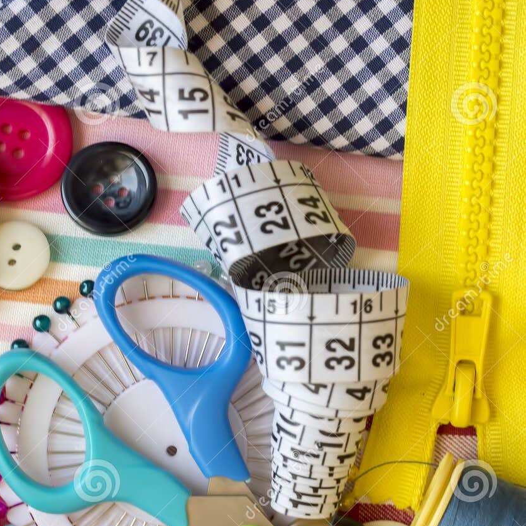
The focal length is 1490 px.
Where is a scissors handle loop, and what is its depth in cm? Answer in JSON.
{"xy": [181, 382], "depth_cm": 32.3}
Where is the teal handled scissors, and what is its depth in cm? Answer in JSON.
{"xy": [210, 455], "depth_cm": 32.2}
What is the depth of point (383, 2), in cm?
32.8
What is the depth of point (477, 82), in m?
0.33
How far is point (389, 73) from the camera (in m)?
0.33
